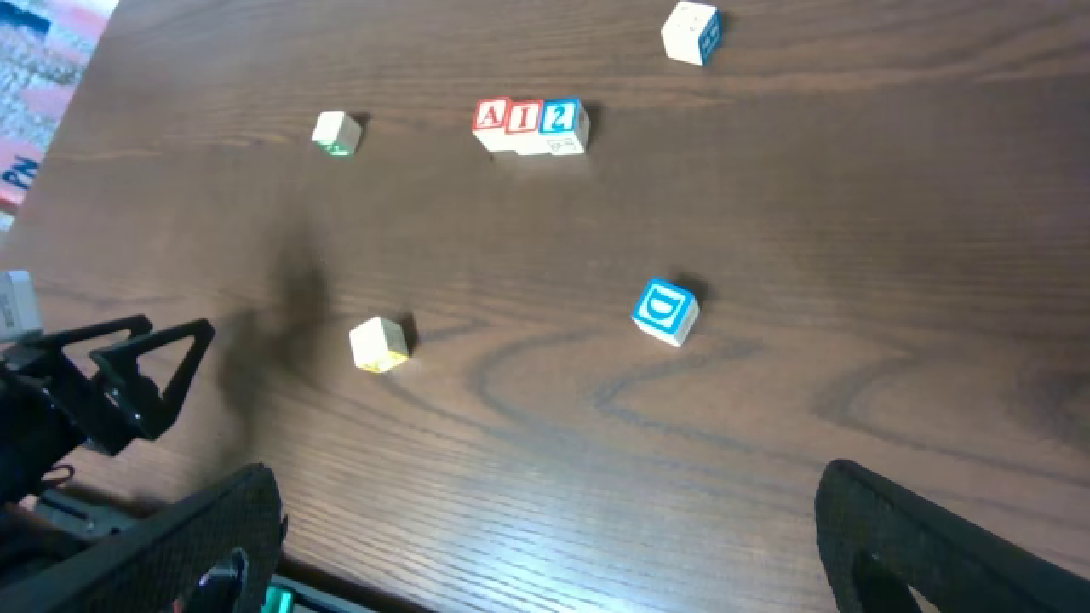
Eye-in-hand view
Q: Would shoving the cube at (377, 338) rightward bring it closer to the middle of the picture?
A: yes
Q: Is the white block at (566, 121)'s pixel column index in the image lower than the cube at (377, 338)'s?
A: no
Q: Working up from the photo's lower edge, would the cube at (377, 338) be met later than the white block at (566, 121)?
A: no
